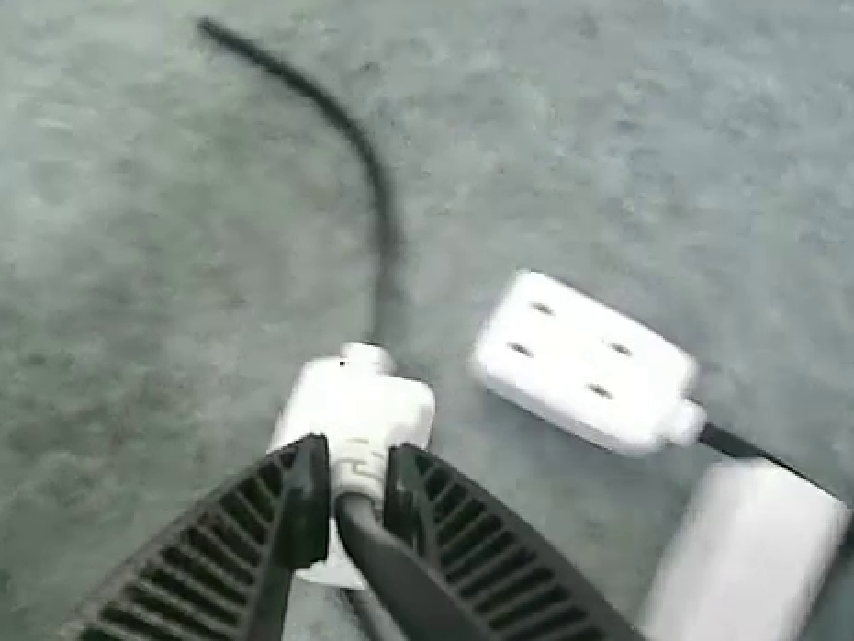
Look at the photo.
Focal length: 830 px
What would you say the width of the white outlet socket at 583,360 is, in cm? Roughly 3.3 centimeters
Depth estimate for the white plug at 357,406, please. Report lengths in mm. Roughly 148 millimeters
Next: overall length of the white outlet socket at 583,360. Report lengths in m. Roughly 0.060 meters
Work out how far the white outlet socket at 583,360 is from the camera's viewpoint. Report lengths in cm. Roughly 20.2 centimeters
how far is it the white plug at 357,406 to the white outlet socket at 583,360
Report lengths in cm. Roughly 7.5 centimeters
